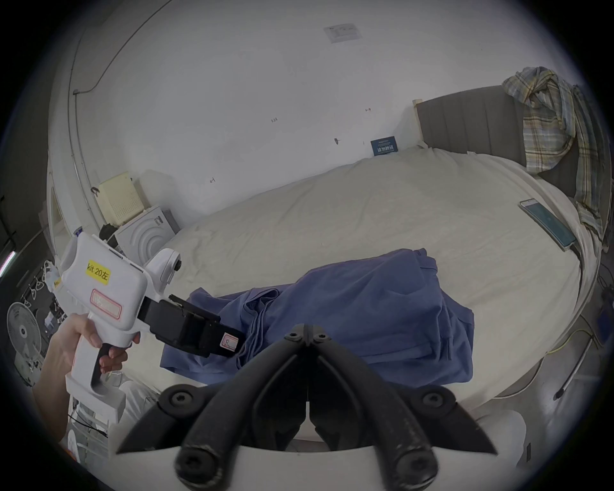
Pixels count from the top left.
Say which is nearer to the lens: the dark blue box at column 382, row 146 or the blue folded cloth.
The blue folded cloth.
